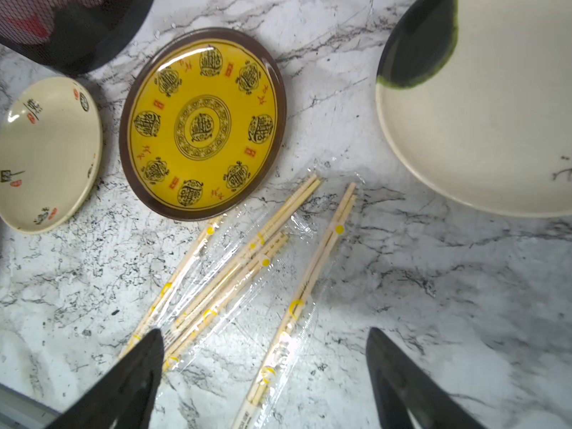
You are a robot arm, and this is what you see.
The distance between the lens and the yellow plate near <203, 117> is twenty-one centimetres.
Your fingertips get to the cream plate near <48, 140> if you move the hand twenty-four centimetres to the left, three centimetres up and twenty centimetres forward.
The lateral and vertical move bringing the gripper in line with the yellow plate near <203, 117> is six centimetres to the left and six centimetres up.
